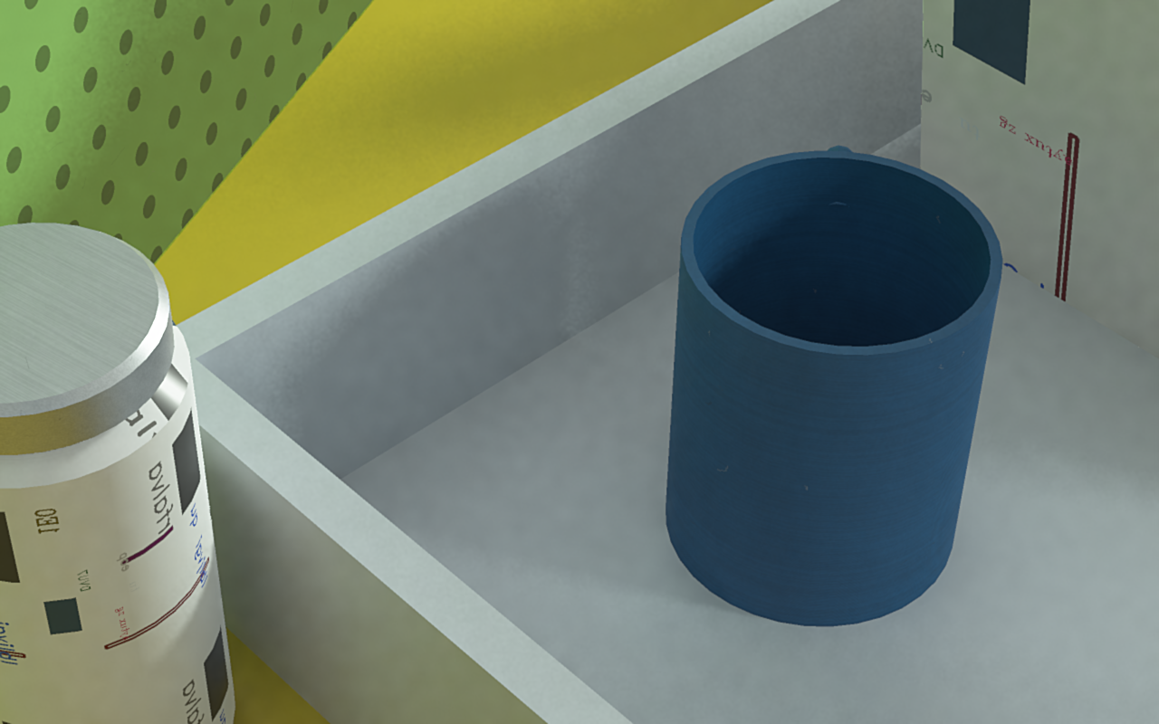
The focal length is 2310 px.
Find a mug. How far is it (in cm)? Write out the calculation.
Location: (818, 429)
Edge pixels: (775, 621), (859, 153)
Apparent size = √((859 − 775)² + (621 − 153)²) = 475 px
Actual size ≈ 12.6 cm
Distance from the camera = focal length × actual size / apparent size = 2310 × 12.6 / 475 = 61.3 cm
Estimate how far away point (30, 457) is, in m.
0.484
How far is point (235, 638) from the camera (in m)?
0.614
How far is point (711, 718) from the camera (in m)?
0.593
